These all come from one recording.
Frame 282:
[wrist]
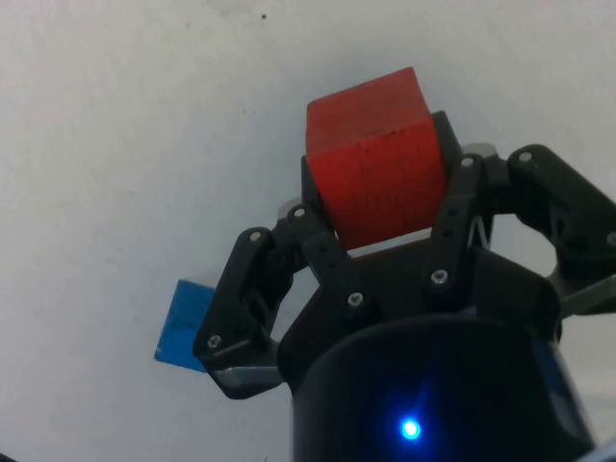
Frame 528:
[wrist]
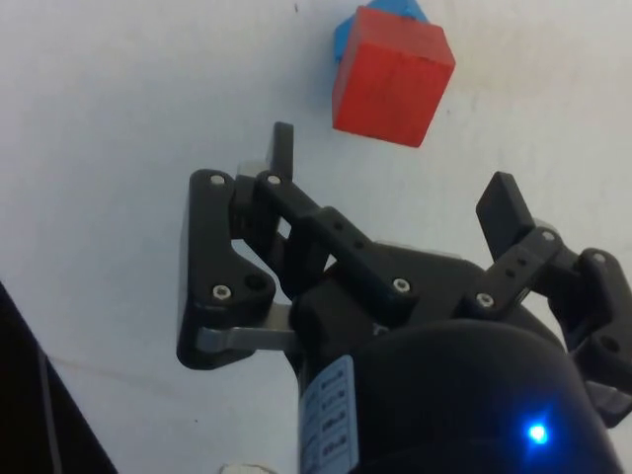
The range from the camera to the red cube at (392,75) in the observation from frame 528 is 29.7 centimetres.
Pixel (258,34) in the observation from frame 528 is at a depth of 38.4 centimetres.
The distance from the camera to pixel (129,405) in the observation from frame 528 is 64.5 centimetres.
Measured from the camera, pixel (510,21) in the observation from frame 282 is 35.7 centimetres away.
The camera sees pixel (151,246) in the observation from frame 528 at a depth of 50.1 centimetres.
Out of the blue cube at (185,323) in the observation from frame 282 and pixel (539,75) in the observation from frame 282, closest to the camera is pixel (539,75) in the observation from frame 282.
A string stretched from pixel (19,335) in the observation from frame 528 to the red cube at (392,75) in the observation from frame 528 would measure 45.7 centimetres.
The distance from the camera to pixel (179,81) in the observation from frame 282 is 38.5 centimetres.
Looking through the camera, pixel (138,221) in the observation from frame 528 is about 48.5 centimetres away.
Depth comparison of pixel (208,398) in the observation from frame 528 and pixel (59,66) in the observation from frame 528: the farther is pixel (208,398) in the observation from frame 528.
